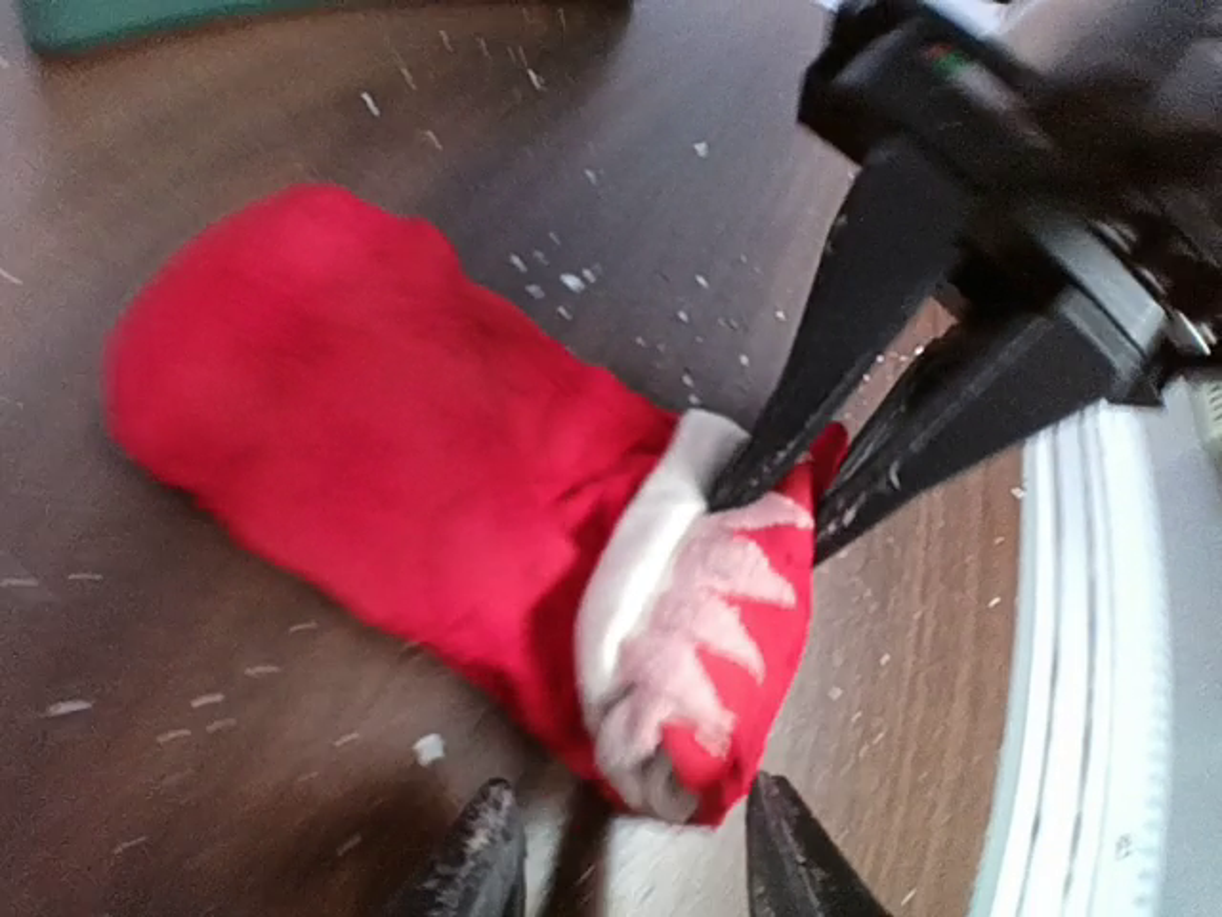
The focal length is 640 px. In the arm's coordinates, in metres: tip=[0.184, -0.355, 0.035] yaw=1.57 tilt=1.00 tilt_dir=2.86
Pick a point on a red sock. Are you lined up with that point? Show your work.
Red sock: at (375, 421)
Where the gripper would land, going straight down: (629, 804)
Gap right in the picture ~ -0.050 m
Gap up in the picture ~ 0.066 m
Picture right, in the arm's axes = (cos(yaw), sin(yaw)) = (cos(1.57), sin(1.57)) = (0.001, 1.000)
Picture up, in the arm's axes = (-sin(yaw), cos(yaw)) = (-1.000, 0.001)
Move = gap right * picture right + gap up * picture up = -0.050 * (0.001, 1.000) + 0.066 * (-1.000, 0.001) = (-0.066, -0.050) m
Target = tip + move = (0.184, -0.355) + (-0.066, -0.050) = (0.118, -0.405) m
Distance to move = sqrt((-0.066)**2 + (-0.050)**2) = 0.083 m
Lined up (within 0.02 m)? 0.083 >= 0.02, so no
